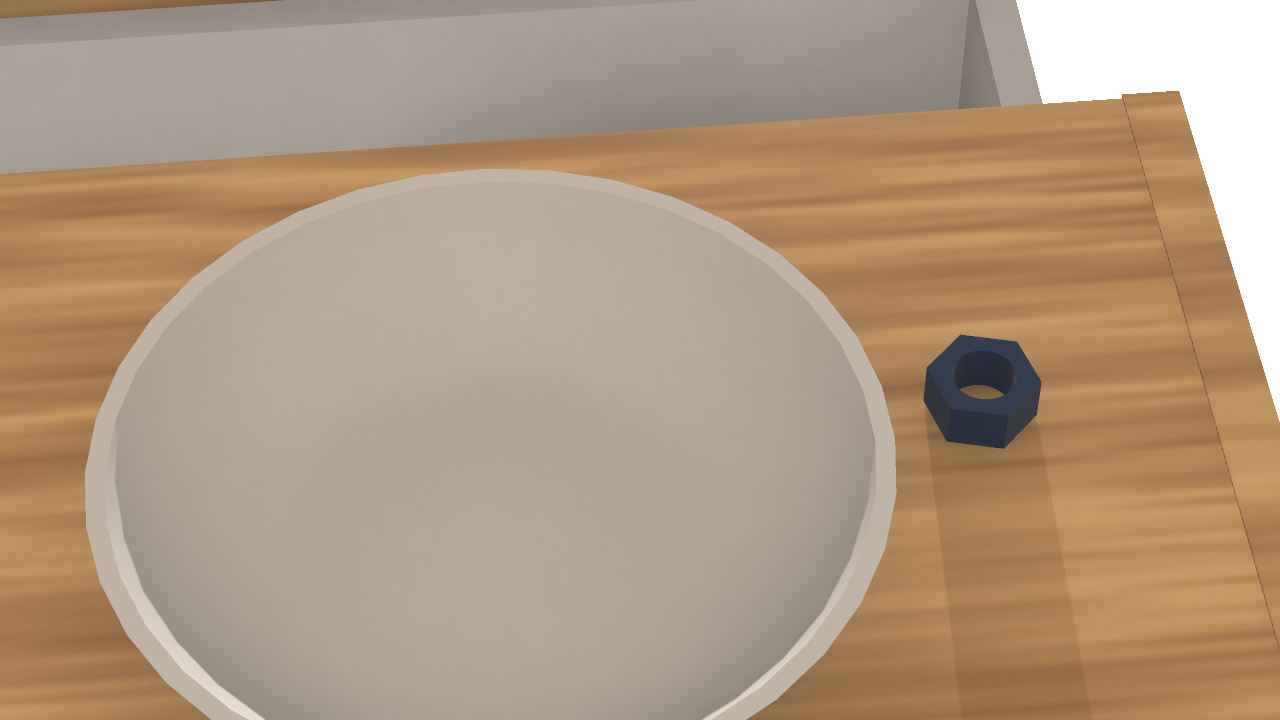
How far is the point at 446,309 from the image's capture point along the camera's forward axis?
492mm

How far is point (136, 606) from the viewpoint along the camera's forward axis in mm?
434

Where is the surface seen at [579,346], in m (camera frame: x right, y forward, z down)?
(-0.010, 0.491, -0.002)

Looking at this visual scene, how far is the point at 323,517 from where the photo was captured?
472mm

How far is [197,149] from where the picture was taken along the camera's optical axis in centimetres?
61.2

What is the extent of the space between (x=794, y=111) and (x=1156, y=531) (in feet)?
0.566

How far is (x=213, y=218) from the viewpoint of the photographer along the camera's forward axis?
20.48 inches

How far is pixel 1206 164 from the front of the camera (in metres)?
1.149

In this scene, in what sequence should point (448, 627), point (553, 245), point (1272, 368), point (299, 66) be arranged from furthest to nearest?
point (1272, 368) > point (299, 66) > point (553, 245) > point (448, 627)

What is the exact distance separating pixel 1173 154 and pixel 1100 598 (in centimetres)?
9.9

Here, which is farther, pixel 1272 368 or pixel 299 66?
pixel 1272 368

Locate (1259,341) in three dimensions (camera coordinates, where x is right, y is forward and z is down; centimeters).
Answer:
(22.4, 109.0, -0.7)

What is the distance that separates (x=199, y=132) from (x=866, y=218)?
0.517 feet

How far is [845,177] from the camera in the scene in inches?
20.71

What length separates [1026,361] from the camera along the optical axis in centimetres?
48.6

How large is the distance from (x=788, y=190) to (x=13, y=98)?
16.8cm

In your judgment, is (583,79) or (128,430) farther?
(583,79)
